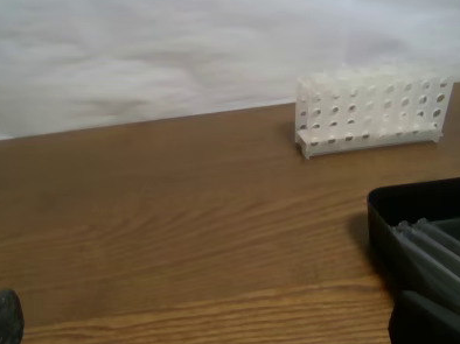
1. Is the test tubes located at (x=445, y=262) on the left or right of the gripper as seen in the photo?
right
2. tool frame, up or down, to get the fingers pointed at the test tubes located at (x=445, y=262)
down
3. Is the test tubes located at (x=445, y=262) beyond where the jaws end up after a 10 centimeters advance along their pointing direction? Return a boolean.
true
